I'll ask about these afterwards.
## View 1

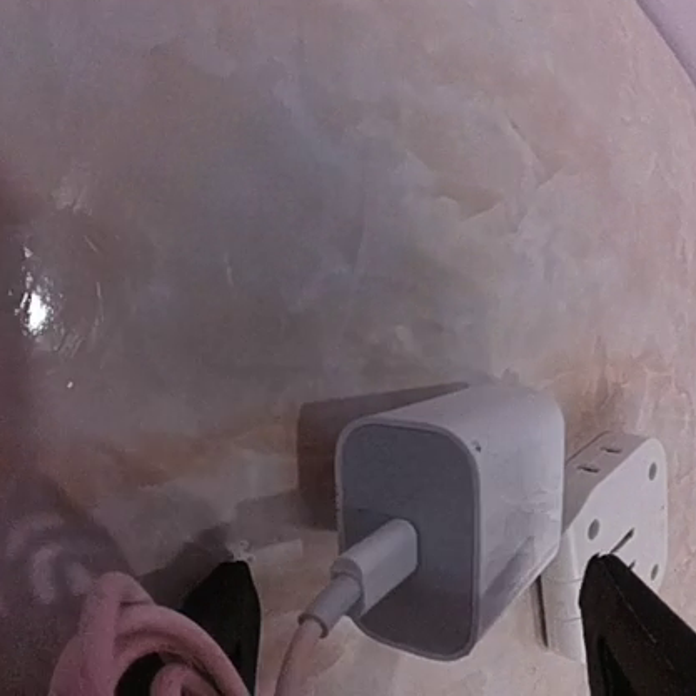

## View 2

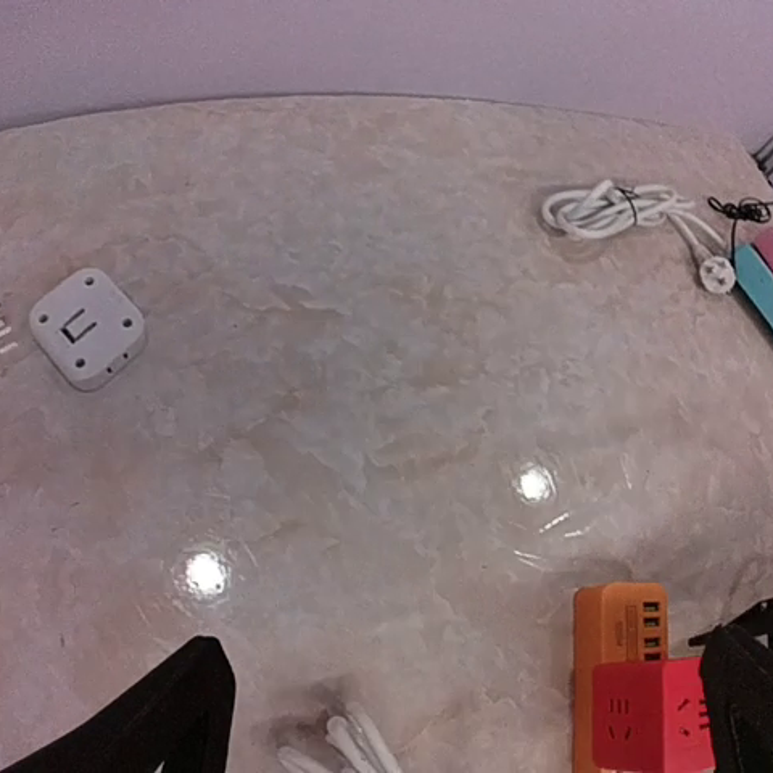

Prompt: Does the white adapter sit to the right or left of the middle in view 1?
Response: right

